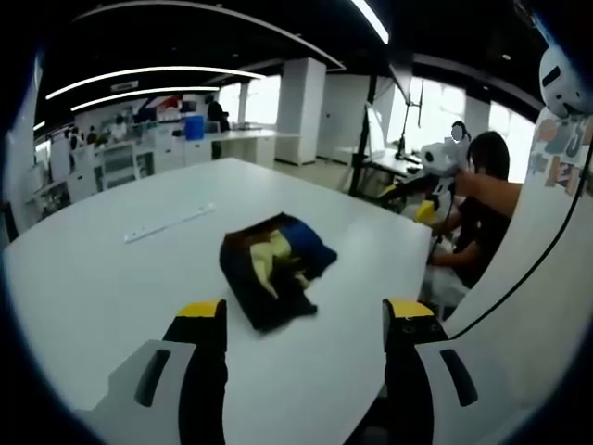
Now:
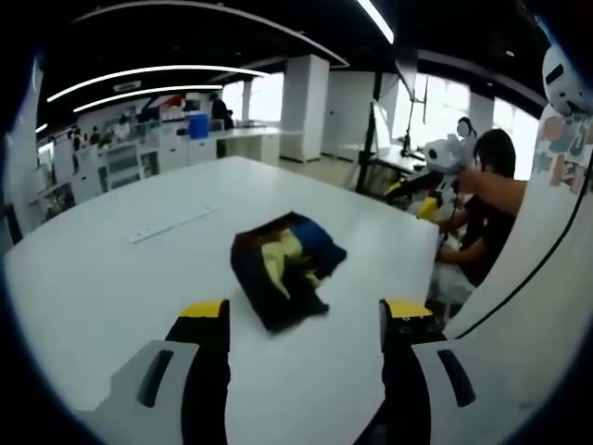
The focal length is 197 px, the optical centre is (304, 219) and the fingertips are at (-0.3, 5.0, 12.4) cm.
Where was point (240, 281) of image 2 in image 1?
[228, 281]
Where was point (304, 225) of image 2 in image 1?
[293, 226]
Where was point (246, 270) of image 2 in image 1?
[234, 270]
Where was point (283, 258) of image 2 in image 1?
[271, 258]
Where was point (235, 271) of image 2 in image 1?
[224, 270]
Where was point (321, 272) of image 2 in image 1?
[310, 272]
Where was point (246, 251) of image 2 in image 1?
[234, 251]
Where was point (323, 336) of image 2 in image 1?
[313, 336]
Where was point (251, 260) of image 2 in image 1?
[239, 260]
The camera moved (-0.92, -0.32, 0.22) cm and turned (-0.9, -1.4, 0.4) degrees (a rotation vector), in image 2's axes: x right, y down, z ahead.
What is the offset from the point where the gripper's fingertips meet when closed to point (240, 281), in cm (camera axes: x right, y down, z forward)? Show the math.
Same point in image 1: (228, 281)
Lens distortion: small
Corrected for the turn = (228, 281) rotated by (0.9, 1.4, -0.4) degrees = (234, 278)
Shift in x = 234 - 240 = -6 px, too small to triangulate
Estimated depth ≈ 26.5 cm
Right of the camera ≈ -9.3 cm
Down from the camera ≈ 9.1 cm
From the fingertips = (right, down, depth) - fingertips = (-9.3, 9.1, 26.5) - (-0.3, 5.0, 12.4) = (-9.0, 4.1, 14.1) cm
Between the fingers? no
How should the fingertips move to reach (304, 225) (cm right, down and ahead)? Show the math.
Same point in image 1: (293, 226)
Lens distortion: small
Corrected for the turn = (293, 226) rotated by (0.9, 1.4, -0.4) degrees = (298, 223)
Shift in x = 298 - 304 = -6 px, too small to triangulate
Estimated depth ≈ 35.7 cm
Right of the camera ≈ 0.1 cm
Down from the camera ≈ 1.2 cm
From the fingertips = (right, down, depth) - fingertips = (0.1, 1.2, 35.7) - (-0.3, 5.0, 12.4) = (0.4, -3.8, 23.3) cm
Between the fingers? no
